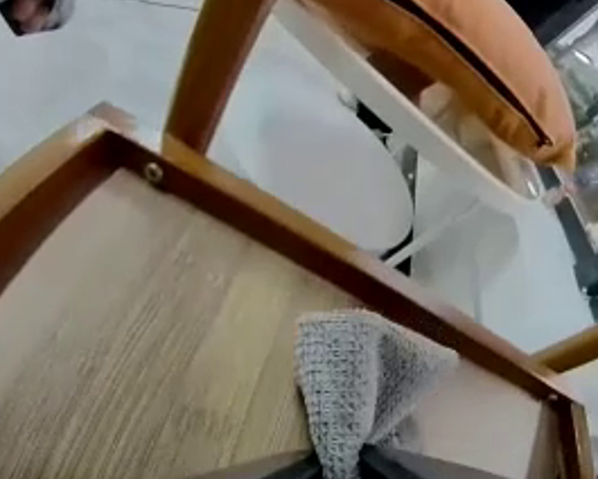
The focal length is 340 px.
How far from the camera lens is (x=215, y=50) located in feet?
0.337

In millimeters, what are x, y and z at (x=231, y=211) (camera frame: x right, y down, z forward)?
(-25, -10, 126)

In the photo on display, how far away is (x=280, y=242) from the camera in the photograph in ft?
0.429

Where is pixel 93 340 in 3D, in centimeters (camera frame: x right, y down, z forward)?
(-5.9, 2.7, 8.8)

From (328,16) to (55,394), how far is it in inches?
13.20

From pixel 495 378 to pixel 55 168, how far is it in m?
0.210

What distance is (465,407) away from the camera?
0.137m

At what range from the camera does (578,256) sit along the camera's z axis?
619 millimetres

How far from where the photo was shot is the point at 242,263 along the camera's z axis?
0.409 feet

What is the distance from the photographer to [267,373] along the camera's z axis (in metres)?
0.107

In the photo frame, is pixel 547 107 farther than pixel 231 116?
No

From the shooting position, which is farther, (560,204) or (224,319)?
(560,204)

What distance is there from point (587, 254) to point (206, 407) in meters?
0.833

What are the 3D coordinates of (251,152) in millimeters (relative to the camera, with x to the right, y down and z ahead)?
(-81, -148, 584)

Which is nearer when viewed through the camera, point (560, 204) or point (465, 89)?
point (465, 89)

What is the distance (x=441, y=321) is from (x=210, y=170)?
0.113 meters

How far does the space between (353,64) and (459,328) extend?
24.7 cm

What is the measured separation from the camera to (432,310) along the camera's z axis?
0.136 m

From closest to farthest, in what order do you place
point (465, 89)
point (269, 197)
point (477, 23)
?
point (269, 197) → point (477, 23) → point (465, 89)

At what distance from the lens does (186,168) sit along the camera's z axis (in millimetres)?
120

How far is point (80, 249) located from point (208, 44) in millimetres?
74

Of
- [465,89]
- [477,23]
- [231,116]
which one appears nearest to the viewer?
[477,23]

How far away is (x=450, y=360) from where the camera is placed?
0.120 m
